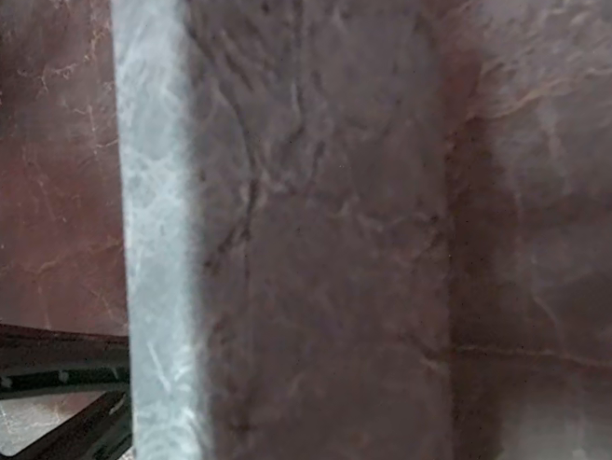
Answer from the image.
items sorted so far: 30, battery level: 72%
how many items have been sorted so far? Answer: 30 items have been sorted so far.
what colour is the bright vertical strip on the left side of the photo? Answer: it's a pale bluish grey.
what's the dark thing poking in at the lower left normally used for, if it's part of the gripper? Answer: a gripper is normally used for grabbing and holding things.
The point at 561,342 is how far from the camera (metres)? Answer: around 0.140 metres
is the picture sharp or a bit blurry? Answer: it's a bit blurry, especially around the big shape in the middle.
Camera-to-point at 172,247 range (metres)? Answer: around 0.087 metres
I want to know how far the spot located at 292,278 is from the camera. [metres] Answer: around 0.099 metres
